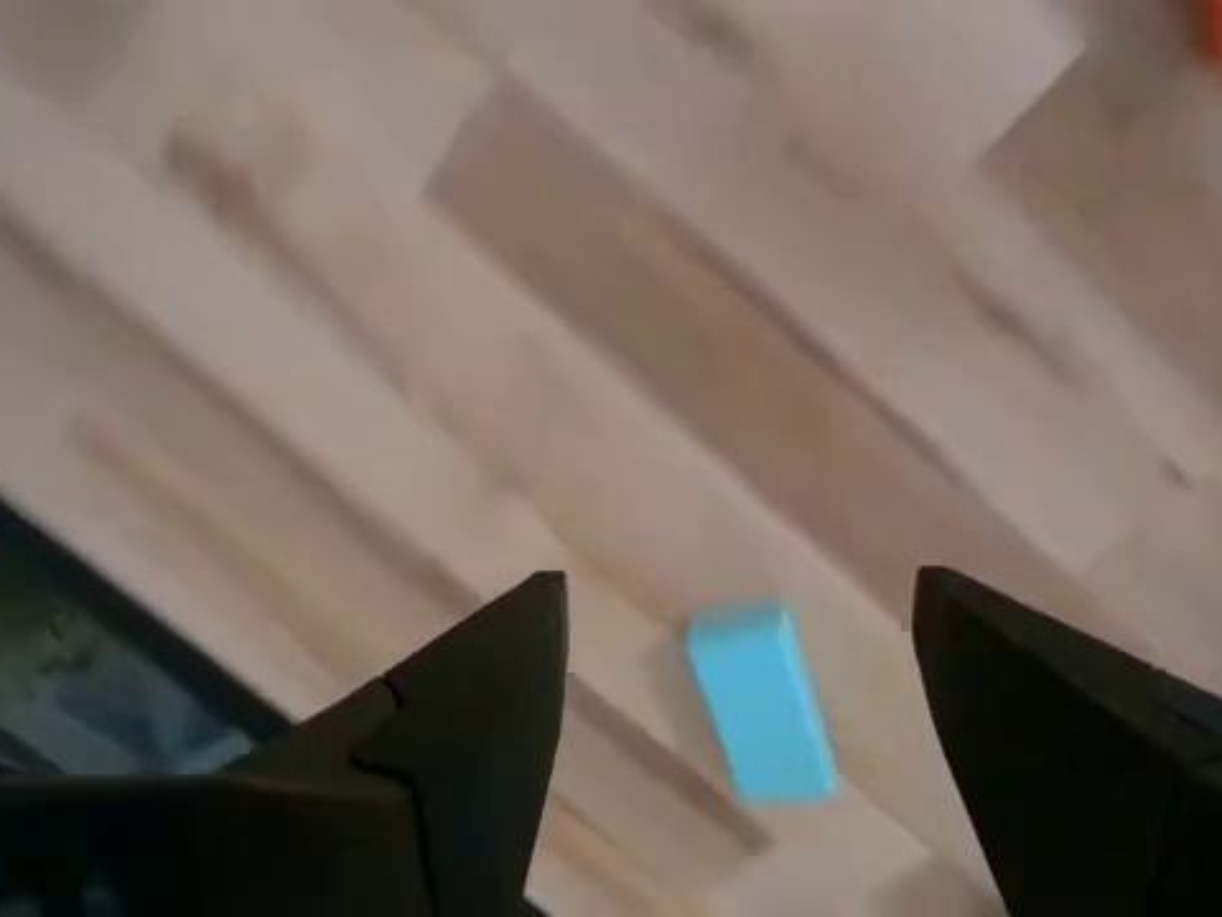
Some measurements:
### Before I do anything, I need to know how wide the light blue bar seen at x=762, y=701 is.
0.034 m.

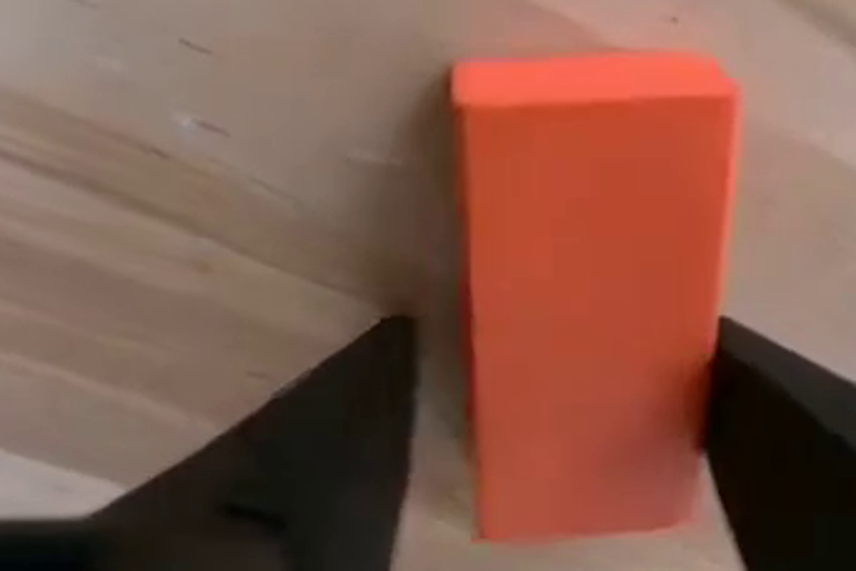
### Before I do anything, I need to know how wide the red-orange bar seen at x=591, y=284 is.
0.029 m.

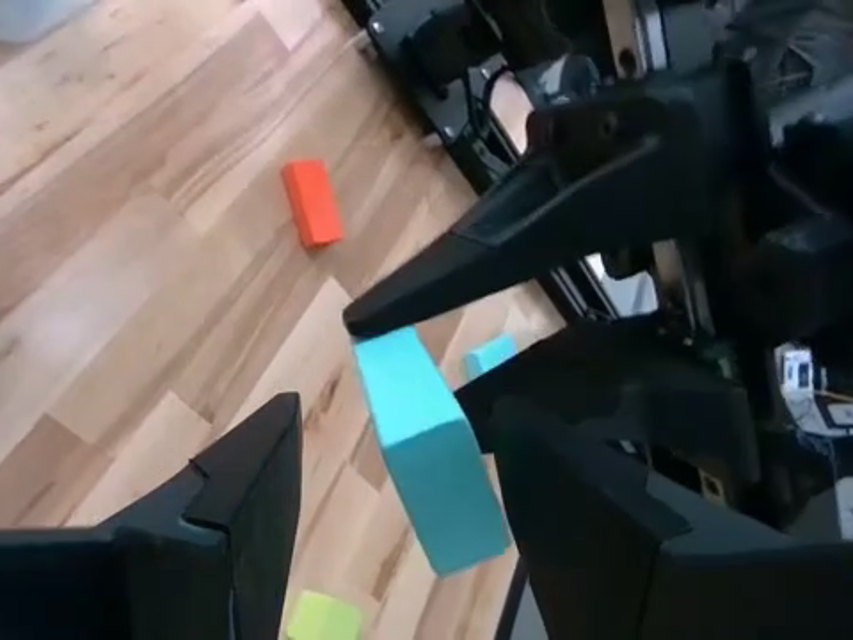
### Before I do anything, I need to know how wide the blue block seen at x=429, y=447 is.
0.015 m.

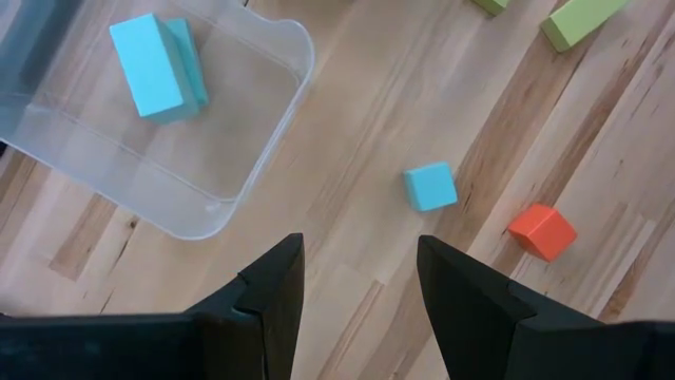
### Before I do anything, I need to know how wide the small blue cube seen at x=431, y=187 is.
0.034 m.

